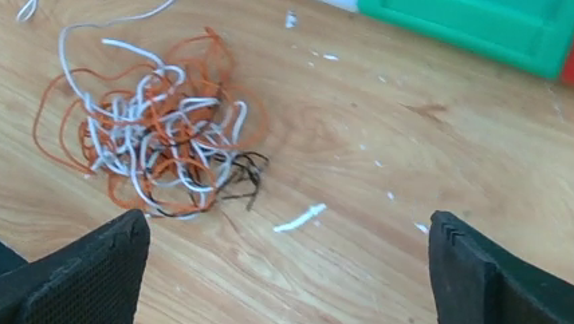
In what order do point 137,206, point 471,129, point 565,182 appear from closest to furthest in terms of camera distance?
1. point 565,182
2. point 471,129
3. point 137,206

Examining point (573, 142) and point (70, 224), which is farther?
point (70, 224)

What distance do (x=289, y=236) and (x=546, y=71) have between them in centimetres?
17.0

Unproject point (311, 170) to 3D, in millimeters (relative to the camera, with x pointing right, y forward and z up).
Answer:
(16, 352, -5)

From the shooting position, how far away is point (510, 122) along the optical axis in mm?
323

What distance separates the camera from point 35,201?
16.03 inches

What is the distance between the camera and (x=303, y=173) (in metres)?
0.352

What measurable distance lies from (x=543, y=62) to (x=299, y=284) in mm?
180

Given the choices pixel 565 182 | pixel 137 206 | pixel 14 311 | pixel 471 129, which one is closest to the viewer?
pixel 14 311

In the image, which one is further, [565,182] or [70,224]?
[70,224]

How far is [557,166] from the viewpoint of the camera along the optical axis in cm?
30.8

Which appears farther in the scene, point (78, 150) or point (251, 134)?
point (78, 150)

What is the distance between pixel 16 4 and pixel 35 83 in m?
0.082

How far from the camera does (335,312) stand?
1.053 feet

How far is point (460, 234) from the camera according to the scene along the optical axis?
0.121 m

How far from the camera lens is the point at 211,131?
14.61 inches

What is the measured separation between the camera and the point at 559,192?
303 mm

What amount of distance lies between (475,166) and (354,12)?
130 millimetres

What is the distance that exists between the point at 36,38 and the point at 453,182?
337mm

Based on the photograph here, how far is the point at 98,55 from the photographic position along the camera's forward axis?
431 millimetres

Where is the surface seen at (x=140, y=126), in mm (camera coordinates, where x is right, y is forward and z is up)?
(-86, 344, 21)

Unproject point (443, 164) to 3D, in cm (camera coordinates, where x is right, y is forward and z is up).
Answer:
(9.0, 32.8, -0.1)

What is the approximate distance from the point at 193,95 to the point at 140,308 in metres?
0.137
